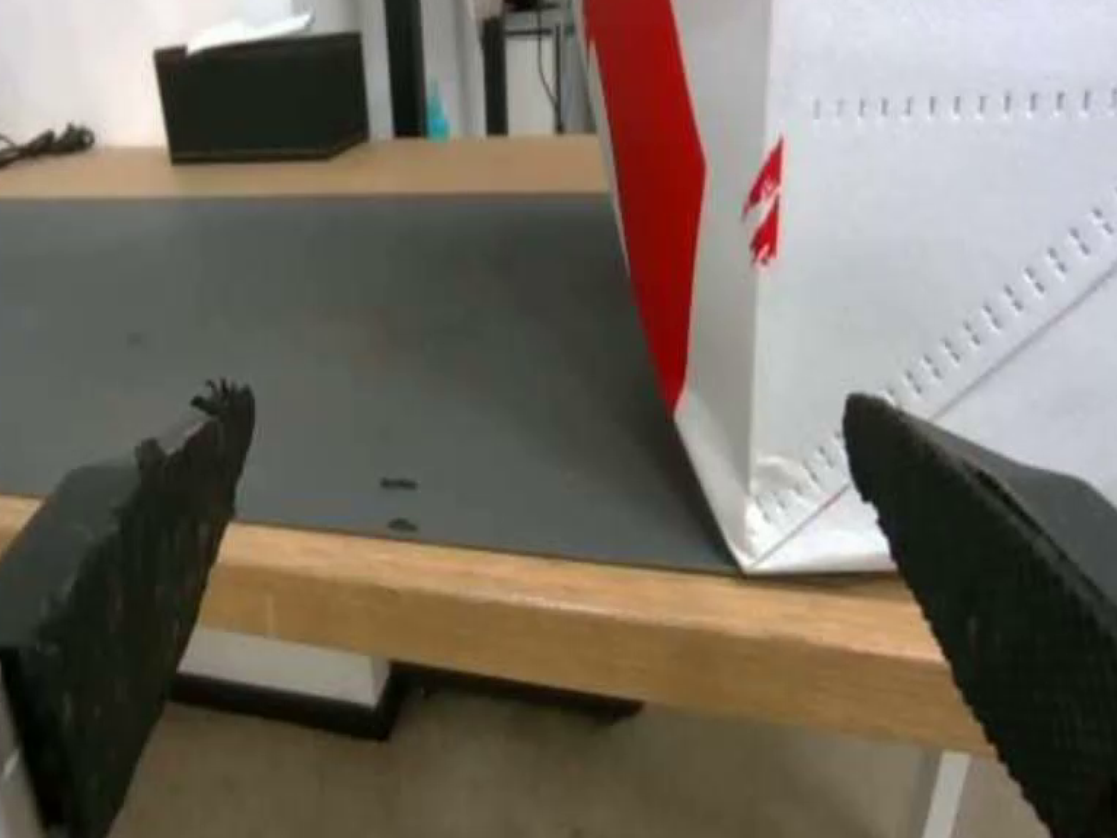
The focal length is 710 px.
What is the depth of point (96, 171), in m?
0.83
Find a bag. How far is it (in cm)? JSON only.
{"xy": [891, 110], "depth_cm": 18.7}
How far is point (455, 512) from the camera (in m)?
0.27
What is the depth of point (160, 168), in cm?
82.3
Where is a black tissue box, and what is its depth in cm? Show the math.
Position in the image: (274, 99)
Endpoints: (163, 109), (364, 93)
Size in pixels = sqrt((364 - 163)^2 + (109 - 93)^2) = 202 px
Physical size ≈ 22.9 cm
Distance from the camera = focal length * physical size / size in pixels = 710 * 22.9 / 202 = 80.5 cm
